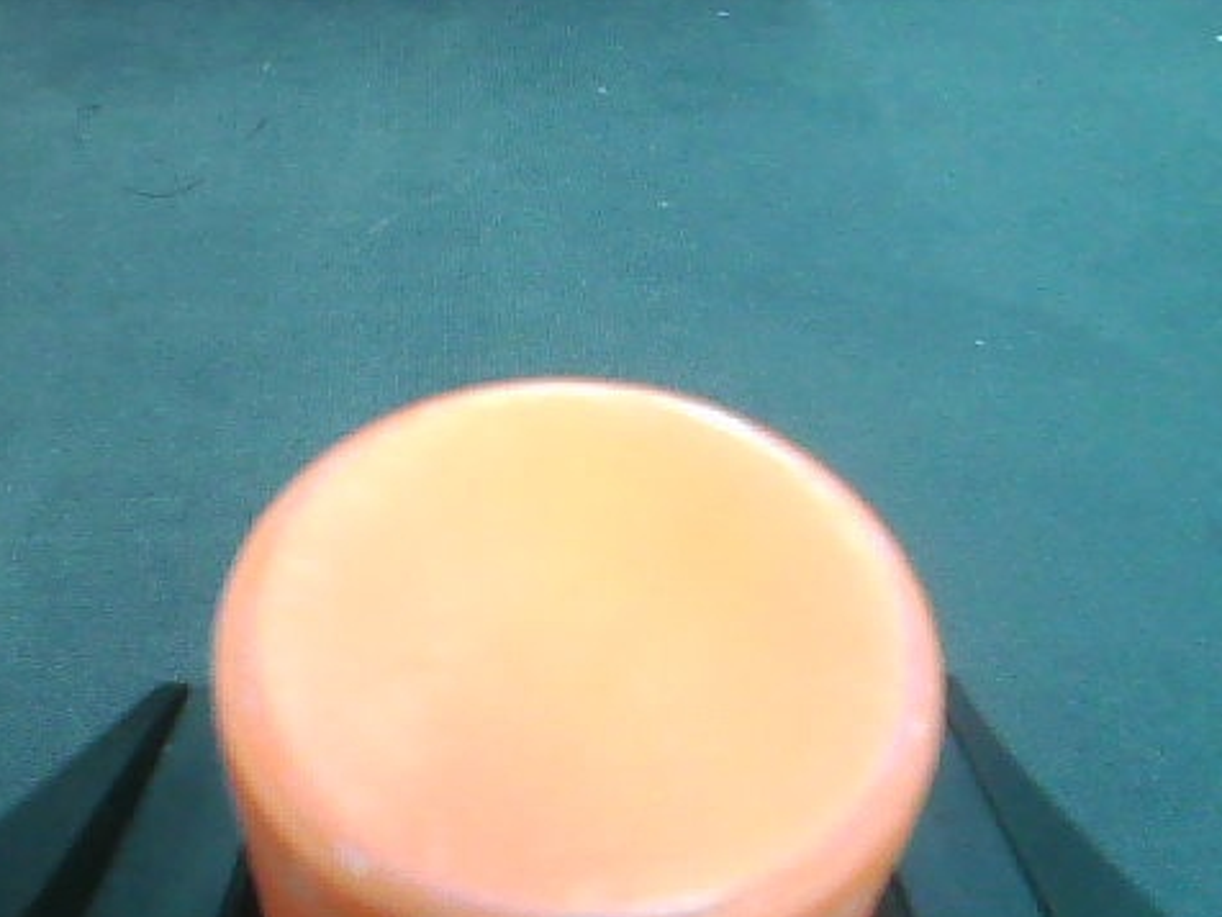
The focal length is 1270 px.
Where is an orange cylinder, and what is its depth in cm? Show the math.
Position in the image: (578, 612)
Opposite edges: (219, 725), (943, 725)
Apparent size = 943 − 219 = 724 px
Actual size ≈ 4.5 cm
Depth = focal length × actual size / apparent size = 1270 × 4.5 / 724 = 7.9 cm
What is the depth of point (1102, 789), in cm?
42.1
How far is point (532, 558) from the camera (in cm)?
8.8
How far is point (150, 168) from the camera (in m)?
0.677
